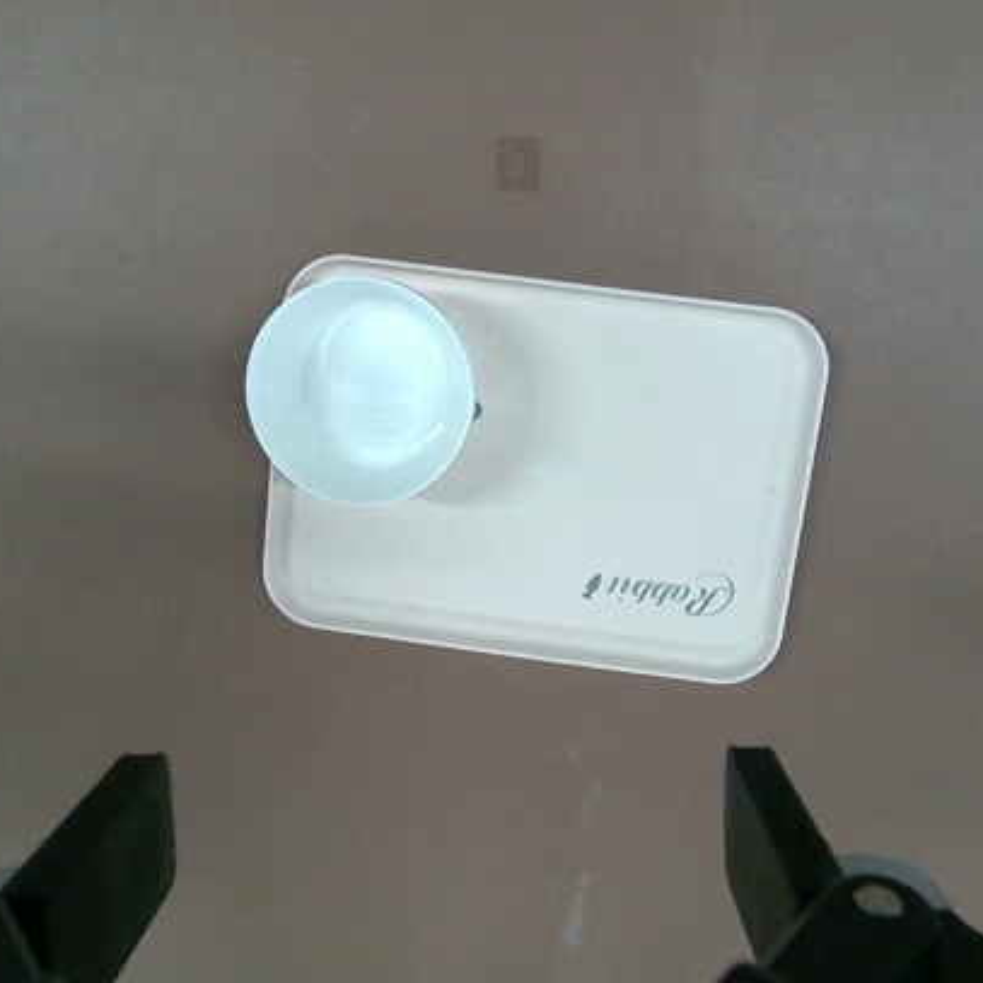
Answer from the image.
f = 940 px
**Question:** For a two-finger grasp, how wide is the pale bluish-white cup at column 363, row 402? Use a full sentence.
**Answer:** The pale bluish-white cup at column 363, row 402 is roughly 11.7 centimeters across.

